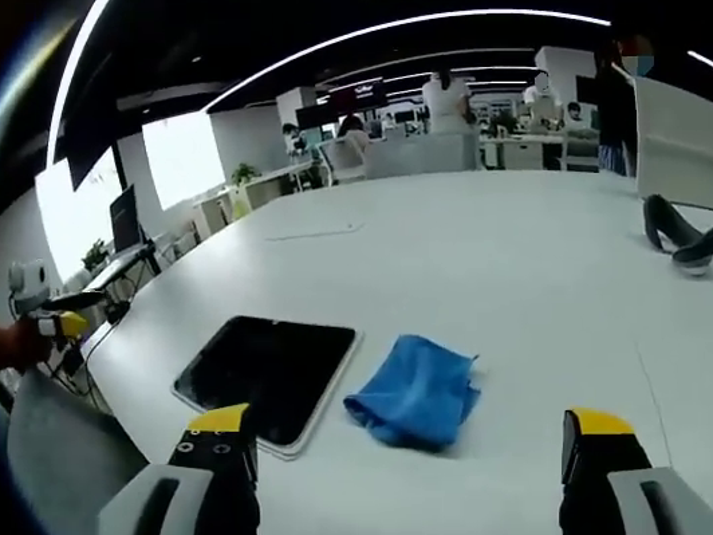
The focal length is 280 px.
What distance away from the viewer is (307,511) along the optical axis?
0.15 meters

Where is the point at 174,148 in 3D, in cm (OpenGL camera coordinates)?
(-348.0, 226.1, -416.4)

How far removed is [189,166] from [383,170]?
4863 mm

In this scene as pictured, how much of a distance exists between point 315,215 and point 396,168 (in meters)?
0.53

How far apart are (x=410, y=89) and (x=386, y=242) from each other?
624.4cm

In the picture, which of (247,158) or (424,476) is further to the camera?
(247,158)

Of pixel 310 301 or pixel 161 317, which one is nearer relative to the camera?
pixel 310 301

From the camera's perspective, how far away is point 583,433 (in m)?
0.06

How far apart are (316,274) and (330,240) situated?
16.0 centimetres

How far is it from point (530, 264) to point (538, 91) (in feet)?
13.65

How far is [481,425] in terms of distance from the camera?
0.587 ft

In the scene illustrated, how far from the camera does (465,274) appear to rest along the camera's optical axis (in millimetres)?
373

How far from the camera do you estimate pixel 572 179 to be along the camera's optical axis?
0.71 metres

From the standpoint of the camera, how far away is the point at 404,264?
44.3 centimetres

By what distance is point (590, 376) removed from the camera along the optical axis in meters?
0.17

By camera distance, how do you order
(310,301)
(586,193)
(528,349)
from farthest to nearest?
(586,193) > (310,301) > (528,349)

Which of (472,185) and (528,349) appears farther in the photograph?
(472,185)

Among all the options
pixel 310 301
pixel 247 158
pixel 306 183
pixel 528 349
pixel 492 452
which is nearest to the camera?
pixel 492 452

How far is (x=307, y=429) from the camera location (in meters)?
0.21

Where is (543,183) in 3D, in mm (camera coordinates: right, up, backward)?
(579, 282, -723)

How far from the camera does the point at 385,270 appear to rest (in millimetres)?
443

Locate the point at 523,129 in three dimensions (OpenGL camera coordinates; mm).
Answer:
(2101, 1872, -2904)

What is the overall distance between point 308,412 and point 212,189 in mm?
5670
